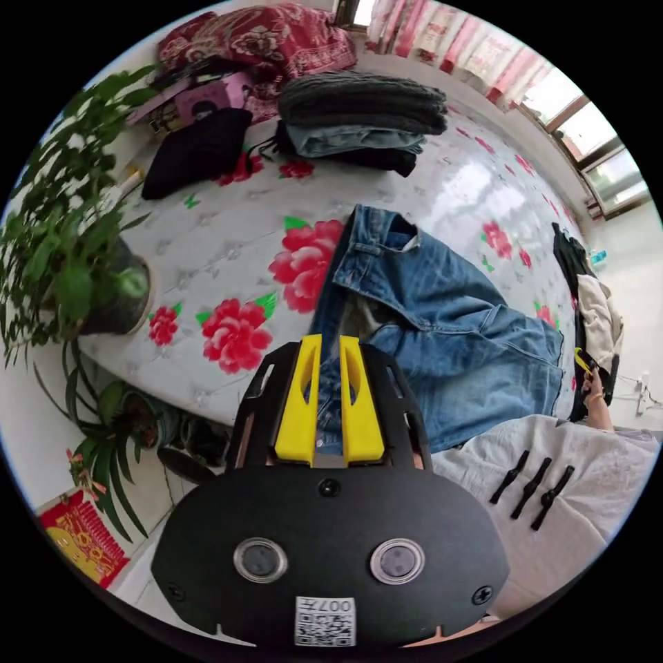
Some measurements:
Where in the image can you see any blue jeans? (449, 331)
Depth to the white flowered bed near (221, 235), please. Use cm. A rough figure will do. about 32 centimetres
